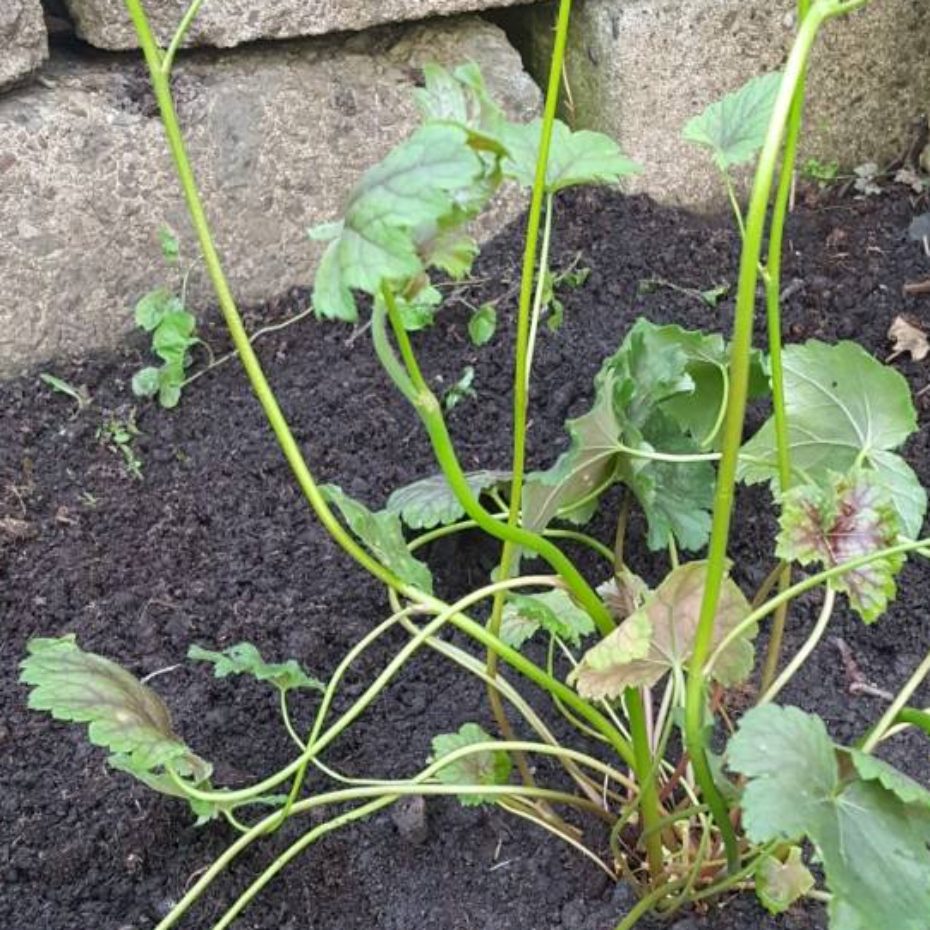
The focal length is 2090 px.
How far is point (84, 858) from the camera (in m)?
0.767
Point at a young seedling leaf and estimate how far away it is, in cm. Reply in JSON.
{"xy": [848, 829], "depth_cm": 63.4}
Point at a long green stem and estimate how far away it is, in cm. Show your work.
Pixel: (522, 541)
Opposite edges: (378, 309), (661, 865)
Size in the image = √((661 - 378)² + (865 - 309)²) = 624 px
Physical size ≈ 19.6 cm
Distance = focal length · physical size / size in the image = 2090 · 19.6 / 624 = 65.6 cm
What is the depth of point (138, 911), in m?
0.753
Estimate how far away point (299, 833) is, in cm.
77.7
